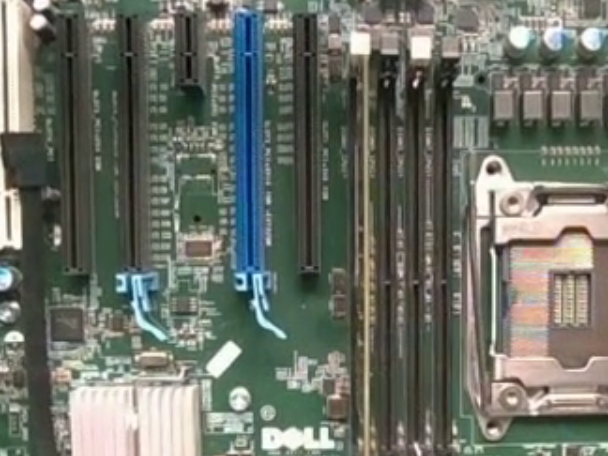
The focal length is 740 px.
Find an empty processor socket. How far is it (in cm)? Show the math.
Location: (565, 295)
Endpoints: (568, 183), (571, 416)
Size in the image = sqrt((571 - 568)^2 + (416 - 183)^2) = 233 px
True size: about 8.5 cm
Depth = focal length * true size / size in the image = 740 * 8.5 / 233 = 27.0 cm
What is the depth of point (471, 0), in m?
0.268
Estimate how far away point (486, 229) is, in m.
0.270
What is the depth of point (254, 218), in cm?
26.1
